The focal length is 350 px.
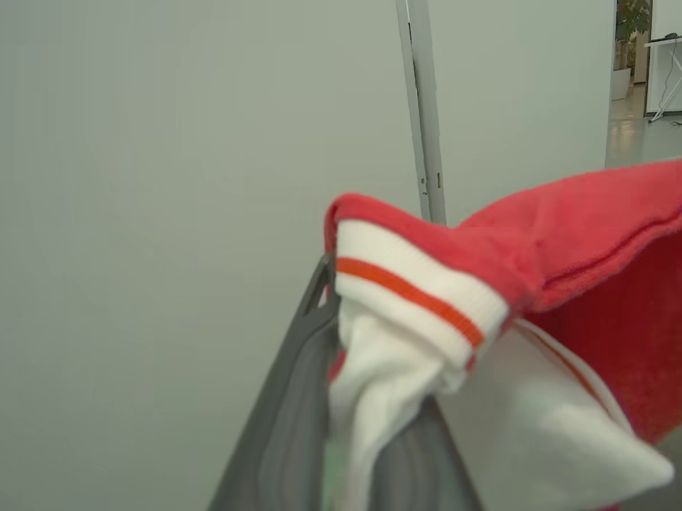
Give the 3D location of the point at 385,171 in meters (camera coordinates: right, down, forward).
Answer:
(0.088, -0.165, 0.666)

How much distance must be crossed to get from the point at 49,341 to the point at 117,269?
0.375 feet

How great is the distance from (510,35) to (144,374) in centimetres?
103.2

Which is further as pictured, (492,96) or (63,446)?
(492,96)

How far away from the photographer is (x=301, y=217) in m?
0.578

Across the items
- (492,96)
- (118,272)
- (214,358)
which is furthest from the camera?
(492,96)

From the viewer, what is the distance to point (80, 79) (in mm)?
355

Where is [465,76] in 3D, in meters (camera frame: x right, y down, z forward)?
(0.275, -0.395, 0.739)

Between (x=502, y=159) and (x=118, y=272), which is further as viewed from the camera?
(x=502, y=159)

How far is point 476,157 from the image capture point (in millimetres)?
824

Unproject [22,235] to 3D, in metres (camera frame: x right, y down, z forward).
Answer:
(-0.350, -0.022, 0.361)

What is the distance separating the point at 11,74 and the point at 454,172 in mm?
757

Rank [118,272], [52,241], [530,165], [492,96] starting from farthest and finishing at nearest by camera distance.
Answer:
[530,165] → [492,96] → [118,272] → [52,241]

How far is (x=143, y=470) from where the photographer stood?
1.676ft

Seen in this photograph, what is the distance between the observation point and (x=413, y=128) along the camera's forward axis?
2.250ft

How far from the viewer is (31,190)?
0.356 m

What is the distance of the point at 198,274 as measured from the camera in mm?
496

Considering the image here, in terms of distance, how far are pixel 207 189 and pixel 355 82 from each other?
0.310 metres

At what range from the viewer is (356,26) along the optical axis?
547 millimetres

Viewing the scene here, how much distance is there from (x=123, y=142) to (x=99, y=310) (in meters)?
0.214

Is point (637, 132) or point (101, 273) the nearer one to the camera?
point (101, 273)

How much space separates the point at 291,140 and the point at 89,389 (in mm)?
448

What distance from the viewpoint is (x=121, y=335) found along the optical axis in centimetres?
45.3
